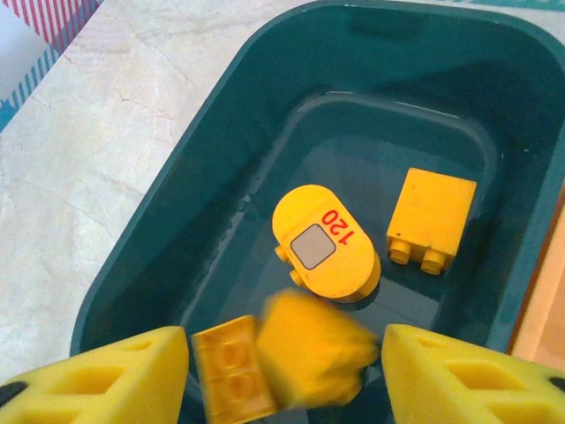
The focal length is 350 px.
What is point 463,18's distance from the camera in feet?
0.52

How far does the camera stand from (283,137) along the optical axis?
0.24m

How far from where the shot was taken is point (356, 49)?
0.20m

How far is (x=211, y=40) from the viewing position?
31.0 cm

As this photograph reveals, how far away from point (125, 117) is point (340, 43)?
0.20m

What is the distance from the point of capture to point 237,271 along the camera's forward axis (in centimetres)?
21.7

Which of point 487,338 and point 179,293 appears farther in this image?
point 179,293

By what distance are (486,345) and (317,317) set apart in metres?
0.07

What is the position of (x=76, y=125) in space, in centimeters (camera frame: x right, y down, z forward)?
(-19.0, -8.2, 32.4)

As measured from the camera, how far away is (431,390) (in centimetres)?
6.5

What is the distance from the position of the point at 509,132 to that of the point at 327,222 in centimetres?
10.8

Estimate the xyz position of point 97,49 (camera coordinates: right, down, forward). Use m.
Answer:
(-0.189, -0.171, 0.359)

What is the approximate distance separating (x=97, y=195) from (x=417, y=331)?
273mm

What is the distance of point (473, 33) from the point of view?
16.2cm

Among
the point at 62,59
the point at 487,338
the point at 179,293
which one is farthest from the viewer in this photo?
the point at 62,59

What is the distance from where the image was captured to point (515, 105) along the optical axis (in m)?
0.17

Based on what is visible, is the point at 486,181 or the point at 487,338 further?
the point at 486,181
